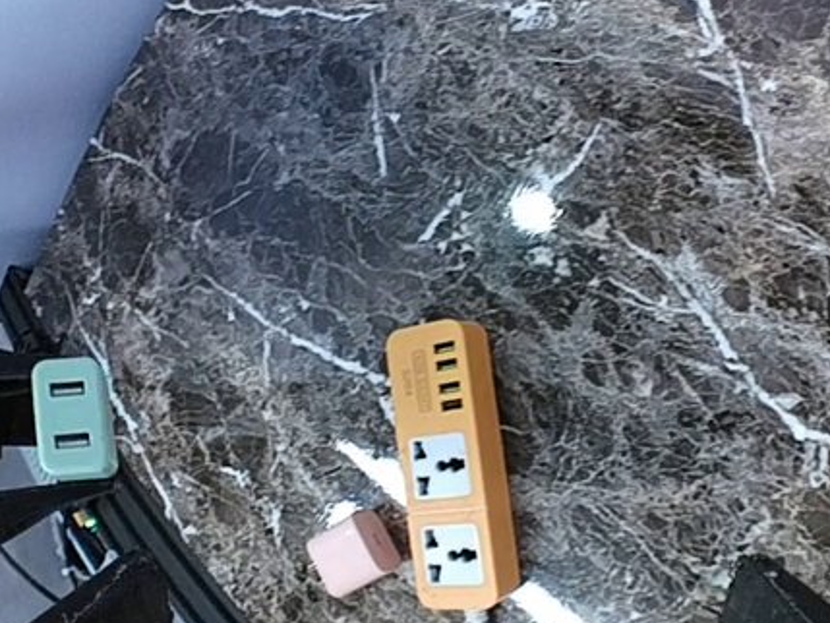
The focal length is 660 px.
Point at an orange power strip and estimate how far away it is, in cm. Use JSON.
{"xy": [461, 525], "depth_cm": 33.1}
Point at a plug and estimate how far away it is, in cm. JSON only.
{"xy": [74, 436], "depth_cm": 19.7}
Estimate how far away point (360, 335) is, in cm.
41.8
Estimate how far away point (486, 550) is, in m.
0.32
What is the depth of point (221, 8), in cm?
55.5
